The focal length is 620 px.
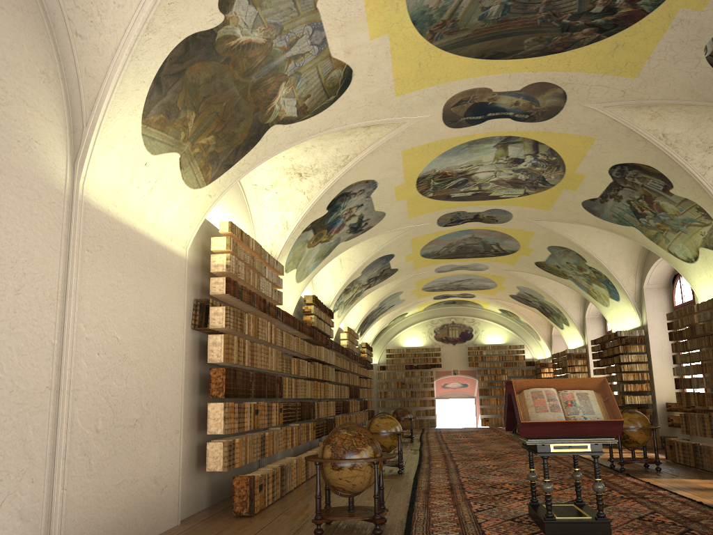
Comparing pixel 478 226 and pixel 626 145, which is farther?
pixel 478 226

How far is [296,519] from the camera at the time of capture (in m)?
9.34

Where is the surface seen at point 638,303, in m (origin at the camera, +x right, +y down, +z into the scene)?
(9.62, 0.80, 21.10)

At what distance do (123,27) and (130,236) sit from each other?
261cm

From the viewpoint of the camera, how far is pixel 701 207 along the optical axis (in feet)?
45.5

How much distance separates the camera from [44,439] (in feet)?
20.3

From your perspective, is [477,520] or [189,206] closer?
[477,520]

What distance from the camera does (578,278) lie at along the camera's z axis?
77.9 feet

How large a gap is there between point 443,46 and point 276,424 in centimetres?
807

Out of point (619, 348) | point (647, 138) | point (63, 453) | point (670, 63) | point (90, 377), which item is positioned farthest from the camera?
point (619, 348)

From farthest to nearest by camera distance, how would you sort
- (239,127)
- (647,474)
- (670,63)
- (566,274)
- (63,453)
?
1. (566,274)
2. (647,474)
3. (670,63)
4. (239,127)
5. (63,453)

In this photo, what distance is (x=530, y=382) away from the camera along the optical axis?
27.5ft

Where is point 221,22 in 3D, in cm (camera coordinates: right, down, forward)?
(-162, -309, 743)

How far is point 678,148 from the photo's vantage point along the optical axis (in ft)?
41.7

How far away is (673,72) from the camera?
34.1ft

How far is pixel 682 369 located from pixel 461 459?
20.6ft

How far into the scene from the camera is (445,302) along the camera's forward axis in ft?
124

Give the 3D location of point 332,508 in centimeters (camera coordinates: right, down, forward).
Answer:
(-34, 325, 877)

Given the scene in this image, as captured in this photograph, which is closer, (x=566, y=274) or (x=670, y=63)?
(x=670, y=63)

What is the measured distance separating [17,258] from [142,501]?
3.78 meters

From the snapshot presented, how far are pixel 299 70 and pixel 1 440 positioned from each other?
634cm

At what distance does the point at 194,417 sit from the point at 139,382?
2.29 m

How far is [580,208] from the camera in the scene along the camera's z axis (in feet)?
57.7
